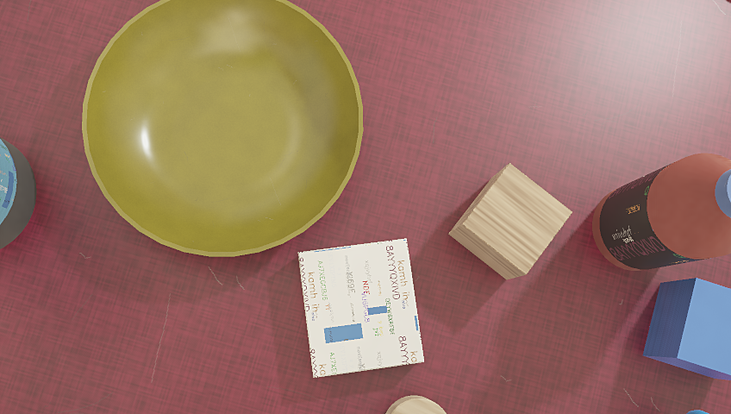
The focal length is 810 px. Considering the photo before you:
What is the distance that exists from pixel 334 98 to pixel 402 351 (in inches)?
7.14

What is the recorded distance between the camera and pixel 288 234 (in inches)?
21.12

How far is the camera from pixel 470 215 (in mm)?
534

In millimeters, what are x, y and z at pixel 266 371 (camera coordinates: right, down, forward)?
(-68, 114, 561)

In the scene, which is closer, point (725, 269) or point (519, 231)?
point (519, 231)

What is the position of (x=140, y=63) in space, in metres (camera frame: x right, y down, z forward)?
(-0.157, -0.100, 0.566)

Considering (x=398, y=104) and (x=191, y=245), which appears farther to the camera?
(x=398, y=104)

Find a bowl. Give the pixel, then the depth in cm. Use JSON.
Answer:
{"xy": [222, 123], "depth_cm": 58.1}

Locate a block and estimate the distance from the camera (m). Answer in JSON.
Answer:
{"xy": [510, 222], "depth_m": 0.535}

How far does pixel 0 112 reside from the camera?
0.575 metres

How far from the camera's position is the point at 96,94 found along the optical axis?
21.46 inches

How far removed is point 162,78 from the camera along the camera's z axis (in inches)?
22.74

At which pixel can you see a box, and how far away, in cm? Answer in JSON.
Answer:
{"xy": [360, 307], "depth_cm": 54.7}

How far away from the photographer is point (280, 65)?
1.920 feet

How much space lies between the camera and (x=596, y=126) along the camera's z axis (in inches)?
23.85

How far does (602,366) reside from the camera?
579mm

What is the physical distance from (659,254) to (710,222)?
0.059 metres

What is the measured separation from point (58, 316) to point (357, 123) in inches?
9.62

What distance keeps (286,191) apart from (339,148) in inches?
1.91
